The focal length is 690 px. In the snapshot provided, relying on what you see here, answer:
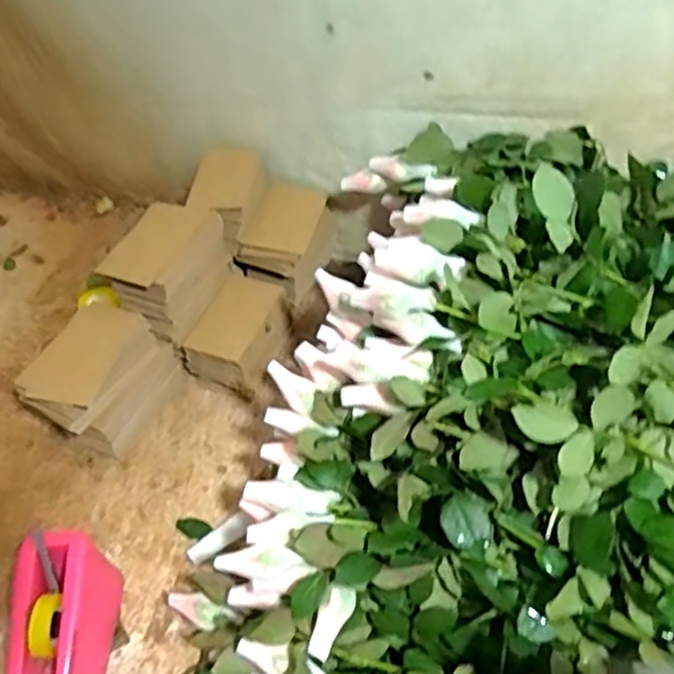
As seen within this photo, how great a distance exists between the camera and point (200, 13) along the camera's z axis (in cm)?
100.4

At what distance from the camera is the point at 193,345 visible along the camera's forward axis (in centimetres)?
84.8

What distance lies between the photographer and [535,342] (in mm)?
587

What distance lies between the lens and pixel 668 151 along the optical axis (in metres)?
0.777

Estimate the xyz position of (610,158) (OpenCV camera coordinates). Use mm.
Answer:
(315, -205, 790)

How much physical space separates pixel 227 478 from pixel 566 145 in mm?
548

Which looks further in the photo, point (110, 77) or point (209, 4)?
point (110, 77)

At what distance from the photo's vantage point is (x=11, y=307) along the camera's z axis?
1019 mm

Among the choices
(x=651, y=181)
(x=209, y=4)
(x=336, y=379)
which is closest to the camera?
(x=336, y=379)

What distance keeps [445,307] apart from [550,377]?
110mm

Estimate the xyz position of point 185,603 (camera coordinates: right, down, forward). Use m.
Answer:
(-0.150, 0.262, 0.676)

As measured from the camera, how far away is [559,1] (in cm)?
70.9

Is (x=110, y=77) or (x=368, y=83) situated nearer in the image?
(x=368, y=83)

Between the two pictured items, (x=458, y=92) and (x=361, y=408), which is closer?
(x=361, y=408)

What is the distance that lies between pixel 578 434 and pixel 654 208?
1.105 ft

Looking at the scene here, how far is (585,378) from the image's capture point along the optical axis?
0.588 m

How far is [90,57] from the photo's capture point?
108.0 cm

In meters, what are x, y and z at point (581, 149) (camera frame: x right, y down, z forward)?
(0.277, -0.212, 0.778)

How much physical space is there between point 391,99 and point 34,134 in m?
0.641

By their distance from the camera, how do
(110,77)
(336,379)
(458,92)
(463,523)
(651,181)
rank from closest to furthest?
(463,523), (336,379), (651,181), (458,92), (110,77)

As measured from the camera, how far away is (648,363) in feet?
1.838

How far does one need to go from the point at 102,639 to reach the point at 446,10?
29.44 inches

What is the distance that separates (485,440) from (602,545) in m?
0.126
